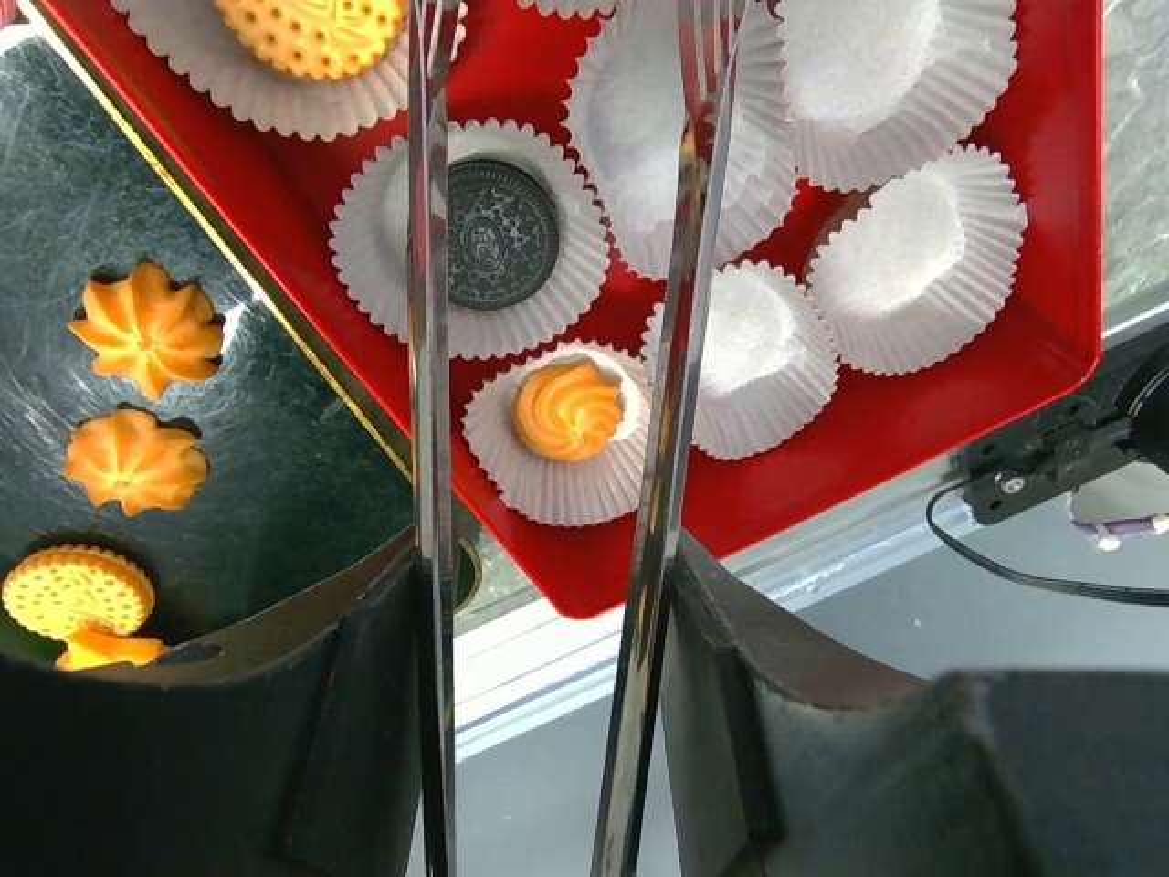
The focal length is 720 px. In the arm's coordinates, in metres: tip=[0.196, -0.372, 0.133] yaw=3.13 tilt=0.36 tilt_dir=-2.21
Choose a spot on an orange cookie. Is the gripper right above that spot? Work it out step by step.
Orange cookie: at (305, 37)
Where the gripper would land: (500, 331)
Gap right in the picture ~ -0.044 m
Gap up in the picture ~ 0.082 m
Picture right, in the arm's axes = (cos(yaw), sin(yaw)) = (cos(3.13), sin(3.13)) = (-1.000, 0.012)
Picture up, in the arm's axes = (-sin(yaw), cos(yaw)) = (-0.012, -1.000)
Move = gap right * picture right + gap up * picture up = -0.044 * (-1.000, 0.012) + 0.082 * (-0.012, -1.000) = (0.043, -0.083) m
Target = tip + move = (0.196, -0.372) + (0.043, -0.083) = (0.239, -0.455) m
Distance to move = sqrt(0.043**2 + (-0.083)**2) = 0.093 m
Lined up (within 0.02 m)? 0.093 >= 0.02, so no
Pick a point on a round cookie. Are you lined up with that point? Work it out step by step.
Round cookie: at (66, 589)
Where the gripper would land: (500, 331)
Gap right in the picture ~ -0.168 m
Gap up in the picture ~ -0.098 m
Picture right, in the arm's axes = (cos(yaw), sin(yaw)) = (cos(3.13), sin(3.13)) = (-1.000, 0.012)
Picture up, in the arm's axes = (-sin(yaw), cos(yaw)) = (-0.012, -1.000)
Move = gap right * picture right + gap up * picture up = -0.168 * (-1.000, 0.012) + (-0.098) * (-0.012, -1.000) = (0.169, 0.096) m
Target = tip + move = (0.196, -0.372) + (0.169, 0.096) = (0.365, -0.276) m
Distance to move = sqrt(0.169**2 + 0.096**2) = 0.194 m
Lined up (within 0.02 m)? 0.194 >= 0.02, so no
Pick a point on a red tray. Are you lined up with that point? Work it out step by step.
Red tray: at (274, 187)
Where the gripper would land: (500, 331)
Gap right in the picture ~ -0.057 m
Gap up in the picture ~ 0.049 m
Picture right, in the arm's axes = (cos(yaw), sin(yaw)) = (cos(3.13), sin(3.13)) = (-1.000, 0.012)
Picture up, in the arm's axes = (-sin(yaw), cos(yaw)) = (-0.012, -1.000)
Move = gap right * picture right + gap up * picture up = -0.057 * (-1.000, 0.012) + 0.049 * (-0.012, -1.000) = (0.056, -0.050) m
Target = tip + move = (0.196, -0.372) + (0.056, -0.050) = (0.252, -0.422) m
Distance to move = sqrt(0.056**2 + (-0.050)**2) = 0.075 m
Lined up (within 0.02 m)? 0.075 >= 0.02, so no
